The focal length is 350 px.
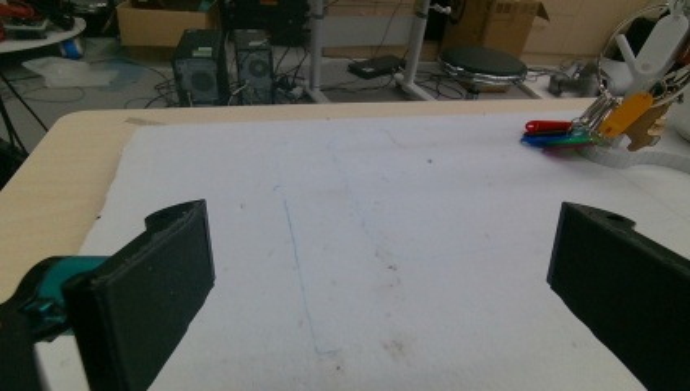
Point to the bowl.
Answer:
[682,123]

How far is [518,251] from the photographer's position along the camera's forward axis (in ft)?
0.85

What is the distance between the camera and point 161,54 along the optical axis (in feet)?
7.19

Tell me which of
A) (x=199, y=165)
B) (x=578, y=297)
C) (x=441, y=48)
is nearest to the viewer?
(x=578, y=297)

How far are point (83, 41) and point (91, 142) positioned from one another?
2.69m

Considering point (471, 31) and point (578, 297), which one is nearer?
point (578, 297)

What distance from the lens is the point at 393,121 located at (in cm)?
40.3

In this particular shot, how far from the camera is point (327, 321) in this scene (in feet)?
0.66

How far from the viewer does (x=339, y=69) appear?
232.6 cm

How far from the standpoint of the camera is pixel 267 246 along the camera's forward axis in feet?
0.79

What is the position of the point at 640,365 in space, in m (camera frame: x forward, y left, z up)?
(0.069, -0.058, -0.033)

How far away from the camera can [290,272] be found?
0.23 metres

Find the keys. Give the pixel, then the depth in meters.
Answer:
(607,123), 0.343 meters

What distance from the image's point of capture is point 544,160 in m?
0.37

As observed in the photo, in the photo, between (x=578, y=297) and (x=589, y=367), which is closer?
(x=578, y=297)

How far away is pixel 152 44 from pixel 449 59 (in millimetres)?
1837

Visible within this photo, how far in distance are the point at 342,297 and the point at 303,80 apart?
191.6 centimetres

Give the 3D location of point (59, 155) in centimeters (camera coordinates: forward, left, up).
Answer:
(33.2, 27.1, 3.8)

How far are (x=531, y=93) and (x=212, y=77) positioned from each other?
1915mm
